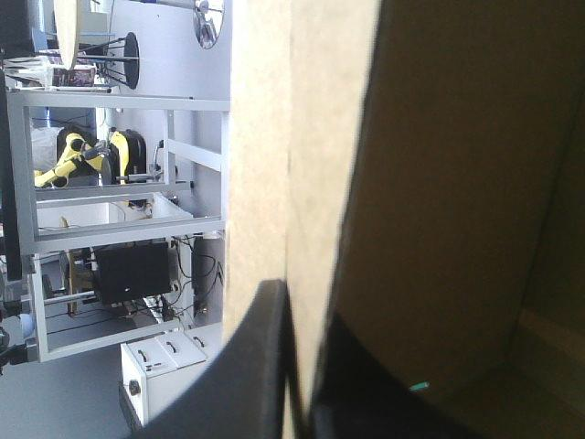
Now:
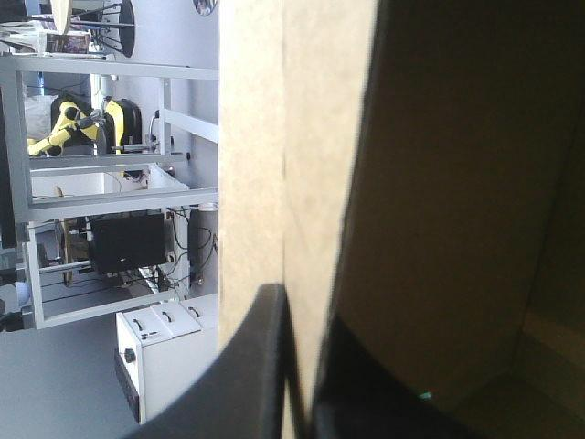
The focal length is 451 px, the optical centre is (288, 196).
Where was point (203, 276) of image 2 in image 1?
[207, 305]
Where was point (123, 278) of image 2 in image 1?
[128, 308]
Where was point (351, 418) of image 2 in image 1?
on the gripper
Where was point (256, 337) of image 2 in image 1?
on the gripper
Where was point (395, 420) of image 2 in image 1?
on the gripper
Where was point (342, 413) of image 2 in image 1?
on the gripper
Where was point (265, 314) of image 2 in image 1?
on the gripper
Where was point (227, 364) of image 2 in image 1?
on the gripper
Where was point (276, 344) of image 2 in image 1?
on the gripper
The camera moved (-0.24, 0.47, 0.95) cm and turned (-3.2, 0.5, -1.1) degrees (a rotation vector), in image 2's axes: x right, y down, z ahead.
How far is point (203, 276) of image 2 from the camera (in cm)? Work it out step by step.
Match in image 1: (207, 305)
Lens distortion: small
With the camera's turn undone = (207, 305) rotated by (3.2, -0.5, 1.1) degrees = (202, 277)
Parallax in x = 202 - 203 = -1 px, too small to triangulate
Estimated depth ≈ 268.1 cm
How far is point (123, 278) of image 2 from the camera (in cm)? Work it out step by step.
Match in image 1: (128, 308)
Lens distortion: small
With the camera's turn undone = (128, 308) rotated by (3.2, -0.5, 1.1) degrees = (124, 279)
Parallax in x = 124 - 123 = 1 px, too small to triangulate
Estimated depth ≈ 277.1 cm
